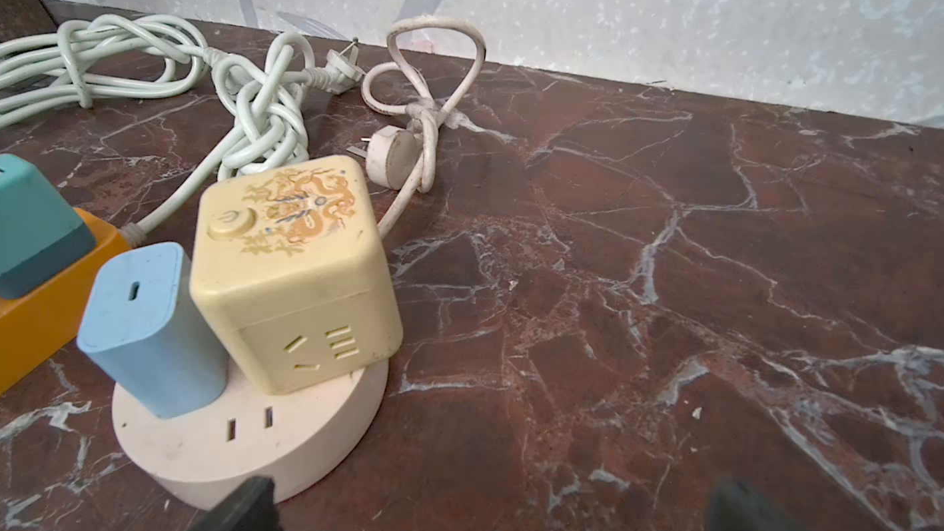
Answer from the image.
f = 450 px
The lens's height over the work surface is 18.6 centimeters.
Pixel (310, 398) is 3.0 centimeters above the work surface.
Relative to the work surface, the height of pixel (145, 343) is 6.8 centimeters.
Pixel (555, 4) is 4.0 centimeters above the work surface.
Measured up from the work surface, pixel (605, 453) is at 0.0 centimeters.
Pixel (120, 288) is 7.1 centimeters above the work surface.
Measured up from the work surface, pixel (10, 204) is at 6.8 centimeters.
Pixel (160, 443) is 2.9 centimeters above the work surface.
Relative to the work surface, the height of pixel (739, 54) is 1.7 centimeters.
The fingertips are 8.3 centimeters off the work surface.
